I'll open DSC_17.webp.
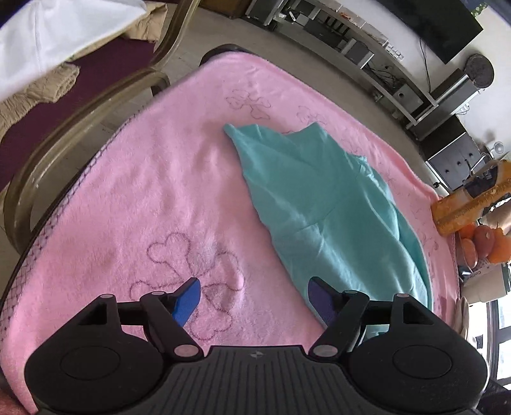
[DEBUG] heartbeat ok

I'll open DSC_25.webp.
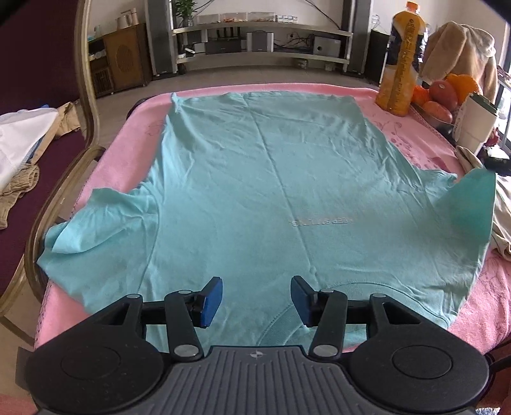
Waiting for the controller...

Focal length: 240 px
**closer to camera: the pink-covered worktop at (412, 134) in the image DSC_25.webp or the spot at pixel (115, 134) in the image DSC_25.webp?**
the pink-covered worktop at (412, 134) in the image DSC_25.webp

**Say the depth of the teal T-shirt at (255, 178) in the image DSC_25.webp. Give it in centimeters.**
27.3 cm

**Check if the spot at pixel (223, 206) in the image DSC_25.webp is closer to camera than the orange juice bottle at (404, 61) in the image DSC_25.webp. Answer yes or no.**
yes

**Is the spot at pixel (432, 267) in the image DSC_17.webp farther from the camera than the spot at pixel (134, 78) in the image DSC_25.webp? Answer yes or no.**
no

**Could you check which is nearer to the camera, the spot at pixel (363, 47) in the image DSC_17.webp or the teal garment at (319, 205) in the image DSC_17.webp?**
the teal garment at (319, 205) in the image DSC_17.webp

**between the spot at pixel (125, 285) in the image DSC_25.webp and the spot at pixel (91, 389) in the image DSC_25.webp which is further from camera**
the spot at pixel (125, 285) in the image DSC_25.webp

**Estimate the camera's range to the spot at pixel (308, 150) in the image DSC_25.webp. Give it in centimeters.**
31.5 cm

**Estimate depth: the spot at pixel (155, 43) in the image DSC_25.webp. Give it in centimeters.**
154.8 cm

